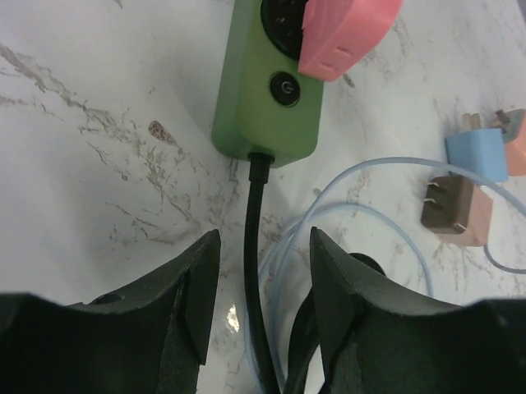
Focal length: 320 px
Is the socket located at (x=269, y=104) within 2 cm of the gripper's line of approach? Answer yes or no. No.
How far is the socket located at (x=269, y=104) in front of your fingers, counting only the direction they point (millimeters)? Around 46 mm forward.
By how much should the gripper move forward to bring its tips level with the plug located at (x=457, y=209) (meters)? Something like 0.052 m.
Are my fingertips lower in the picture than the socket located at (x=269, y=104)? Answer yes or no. Yes.
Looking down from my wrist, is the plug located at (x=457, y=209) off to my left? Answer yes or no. No.
